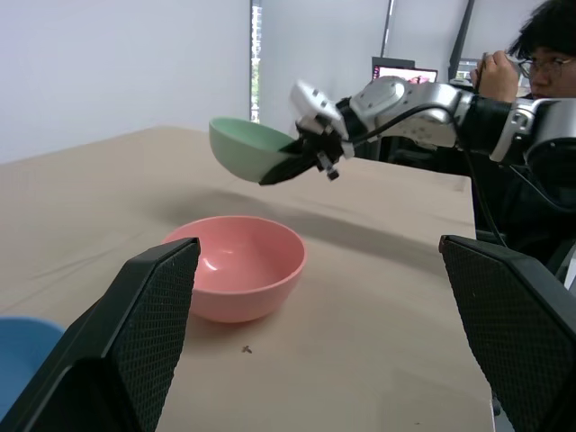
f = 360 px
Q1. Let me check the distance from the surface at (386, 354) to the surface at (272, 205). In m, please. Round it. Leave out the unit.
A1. 0.30

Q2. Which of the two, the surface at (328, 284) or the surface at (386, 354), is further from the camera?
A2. surface at (328, 284)

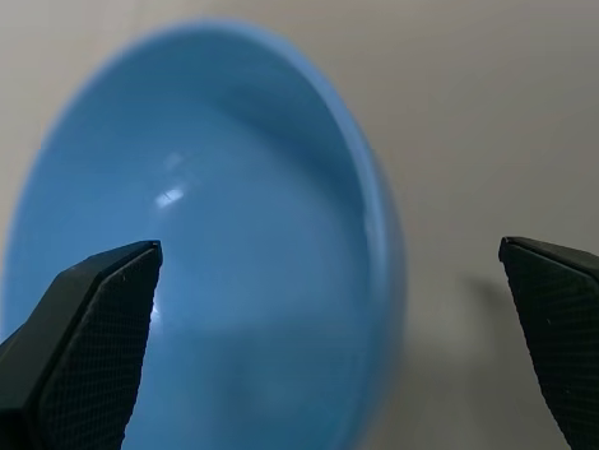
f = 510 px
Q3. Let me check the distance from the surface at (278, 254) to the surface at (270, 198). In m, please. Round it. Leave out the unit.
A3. 0.02

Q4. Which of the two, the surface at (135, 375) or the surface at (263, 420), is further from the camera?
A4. surface at (263, 420)

